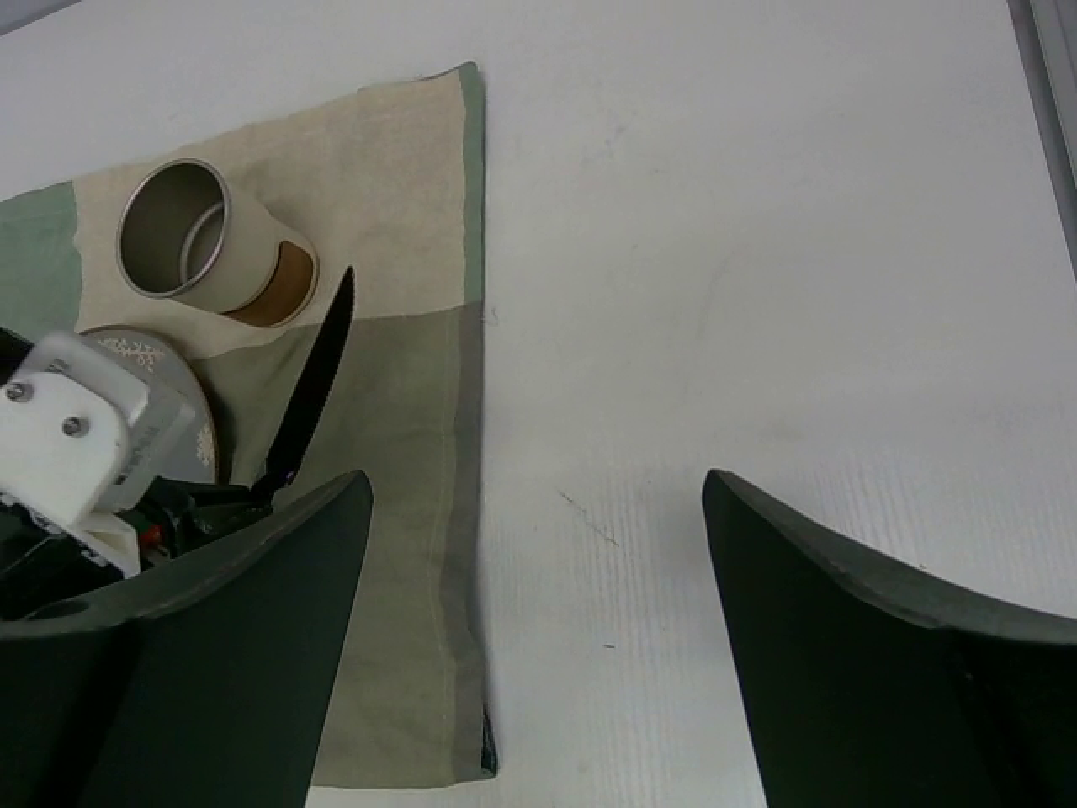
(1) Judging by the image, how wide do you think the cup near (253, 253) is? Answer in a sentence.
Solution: Edge to edge, the cup near (253, 253) spans 0.067 m.
